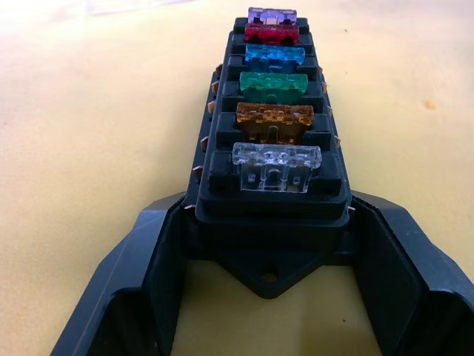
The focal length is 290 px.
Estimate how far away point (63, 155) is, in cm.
12.3
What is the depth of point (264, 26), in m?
0.126
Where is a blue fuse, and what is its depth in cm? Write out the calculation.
Position in the image: (264, 58)
Opposite edges: (245, 57), (303, 61)
Apparent span = sqrt((303 - 245)^2 + (61 - 57)^2) = 58 px
Actual span ≈ 2.3 cm
Depth = focal length * actual span / apparent span = 290 * 2.3 / 58 = 11.5 cm
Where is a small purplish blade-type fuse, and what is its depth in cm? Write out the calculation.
Position in the image: (267, 167)
Opposite edges: (234, 166), (316, 170)
Apparent span = sqrt((316 - 234)^2 + (170 - 166)^2) = 82 px
Actual span ≈ 2.1 cm
Depth = focal length * actual span / apparent span = 290 * 2.1 / 82 = 7.4 cm
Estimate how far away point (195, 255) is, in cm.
8.4
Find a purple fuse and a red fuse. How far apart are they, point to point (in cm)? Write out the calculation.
Purple fuse: pixel (269, 16), depth ≈ 13.3 cm
Red fuse: pixel (285, 35), depth ≈ 12.6 cm
Difference across the image ≈ 1.3 cm
Depth difference = 13.3 - 12.6 = 0.7 cm
Straight-line distance = sqrt(difference across the image^2 + depth difference^2) = sqrt(1.3^2 + 0.7^2) = 1.5 cm
